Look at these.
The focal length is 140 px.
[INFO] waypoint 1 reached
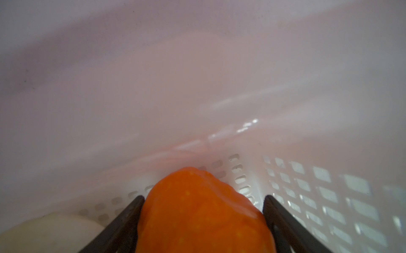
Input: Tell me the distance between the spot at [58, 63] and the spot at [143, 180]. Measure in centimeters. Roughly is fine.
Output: 13
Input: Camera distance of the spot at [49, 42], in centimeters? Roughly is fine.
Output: 13
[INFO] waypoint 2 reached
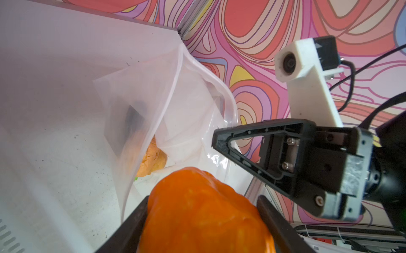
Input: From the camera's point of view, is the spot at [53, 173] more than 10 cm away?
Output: yes
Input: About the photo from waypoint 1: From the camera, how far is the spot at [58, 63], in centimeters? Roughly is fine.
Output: 13
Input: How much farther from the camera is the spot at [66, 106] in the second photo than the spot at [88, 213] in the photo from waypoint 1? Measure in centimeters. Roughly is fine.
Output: 15
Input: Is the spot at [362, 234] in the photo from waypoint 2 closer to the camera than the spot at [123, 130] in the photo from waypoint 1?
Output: no
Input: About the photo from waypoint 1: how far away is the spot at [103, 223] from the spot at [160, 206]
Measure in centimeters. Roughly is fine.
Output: 10
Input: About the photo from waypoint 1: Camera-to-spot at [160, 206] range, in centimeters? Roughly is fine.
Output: 8
